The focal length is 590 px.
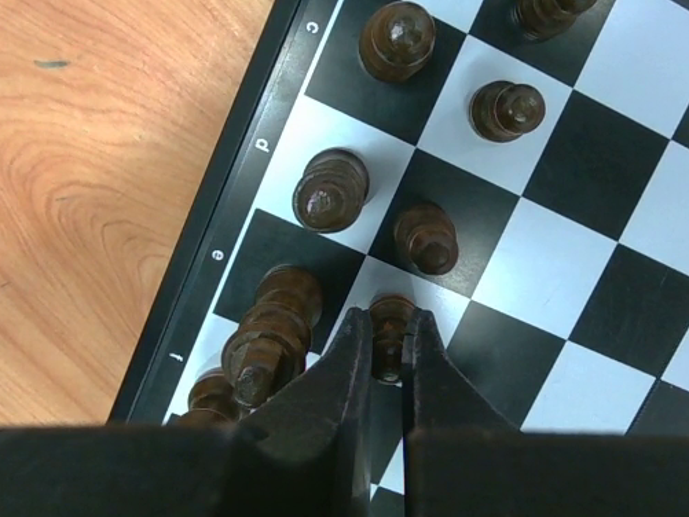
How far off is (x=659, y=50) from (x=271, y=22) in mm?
101

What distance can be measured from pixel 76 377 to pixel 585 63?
172mm

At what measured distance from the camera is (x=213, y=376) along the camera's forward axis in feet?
0.54

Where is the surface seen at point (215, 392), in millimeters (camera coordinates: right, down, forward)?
(-33, 35, 159)

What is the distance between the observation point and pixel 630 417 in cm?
17.0

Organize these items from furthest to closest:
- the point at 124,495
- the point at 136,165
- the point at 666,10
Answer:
the point at 136,165
the point at 666,10
the point at 124,495

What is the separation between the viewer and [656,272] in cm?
16.0

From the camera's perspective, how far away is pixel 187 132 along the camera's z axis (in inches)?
6.75

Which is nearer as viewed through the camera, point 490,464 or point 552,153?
point 490,464

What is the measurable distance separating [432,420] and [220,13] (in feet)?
0.43

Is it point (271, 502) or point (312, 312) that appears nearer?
point (271, 502)

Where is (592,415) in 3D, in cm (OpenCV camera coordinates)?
(7.4, 4.7, 17.0)

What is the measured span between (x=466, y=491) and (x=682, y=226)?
0.494 ft

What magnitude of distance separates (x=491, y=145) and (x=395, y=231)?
3.4 centimetres

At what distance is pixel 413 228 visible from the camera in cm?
14.2

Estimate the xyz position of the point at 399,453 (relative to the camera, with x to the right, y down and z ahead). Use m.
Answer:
(0.017, 0.057, 0.174)

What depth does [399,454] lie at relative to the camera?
17.4 cm

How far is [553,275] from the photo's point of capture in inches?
6.32

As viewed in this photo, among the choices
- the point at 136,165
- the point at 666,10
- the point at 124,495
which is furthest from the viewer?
the point at 136,165

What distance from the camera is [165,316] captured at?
16.7cm

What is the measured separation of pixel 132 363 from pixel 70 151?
0.06 m

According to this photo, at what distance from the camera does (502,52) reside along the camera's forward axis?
0.484ft

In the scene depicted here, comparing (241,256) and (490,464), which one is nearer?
(490,464)
